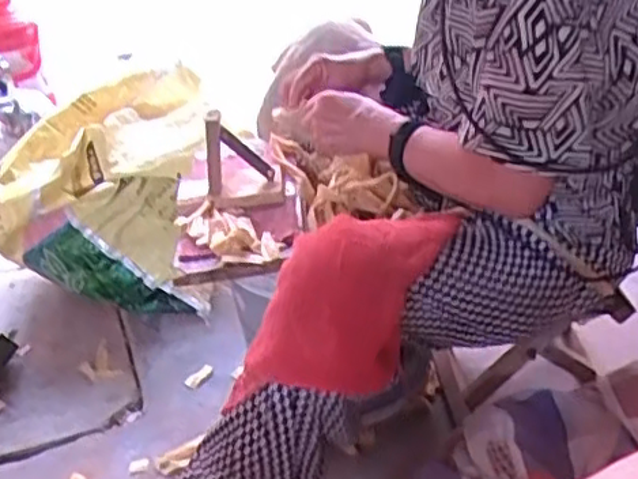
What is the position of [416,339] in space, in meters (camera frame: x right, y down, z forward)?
(0.103, 0.105, 0.805)

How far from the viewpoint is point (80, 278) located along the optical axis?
1.33 metres

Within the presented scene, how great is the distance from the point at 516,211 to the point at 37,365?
32.91 inches

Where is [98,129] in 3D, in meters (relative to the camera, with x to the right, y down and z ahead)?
(-0.368, -0.183, 1.307)

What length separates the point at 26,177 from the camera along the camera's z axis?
1.29 m

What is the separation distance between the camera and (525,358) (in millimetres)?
1039

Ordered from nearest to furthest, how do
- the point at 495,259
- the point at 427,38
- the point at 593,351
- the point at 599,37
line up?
the point at 599,37 < the point at 495,259 < the point at 427,38 < the point at 593,351

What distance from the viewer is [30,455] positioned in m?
1.11

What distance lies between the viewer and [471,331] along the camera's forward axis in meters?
0.85

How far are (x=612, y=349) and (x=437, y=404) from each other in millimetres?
275

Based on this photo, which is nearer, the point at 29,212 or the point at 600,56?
the point at 600,56

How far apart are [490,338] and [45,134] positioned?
0.85m

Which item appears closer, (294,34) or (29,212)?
(29,212)

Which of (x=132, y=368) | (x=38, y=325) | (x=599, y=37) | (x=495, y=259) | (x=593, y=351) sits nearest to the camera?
(x=599, y=37)

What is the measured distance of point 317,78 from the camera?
3.305 ft

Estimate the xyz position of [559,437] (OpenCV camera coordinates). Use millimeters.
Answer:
(271, 222, 858)

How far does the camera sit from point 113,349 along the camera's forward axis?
1.29 meters

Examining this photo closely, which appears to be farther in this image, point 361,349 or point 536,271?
point 536,271

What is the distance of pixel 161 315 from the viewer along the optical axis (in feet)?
4.36

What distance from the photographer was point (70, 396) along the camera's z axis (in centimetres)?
120.4

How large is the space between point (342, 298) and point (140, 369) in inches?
25.42

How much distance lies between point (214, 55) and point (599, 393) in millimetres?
1146

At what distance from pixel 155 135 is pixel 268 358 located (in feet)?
2.30
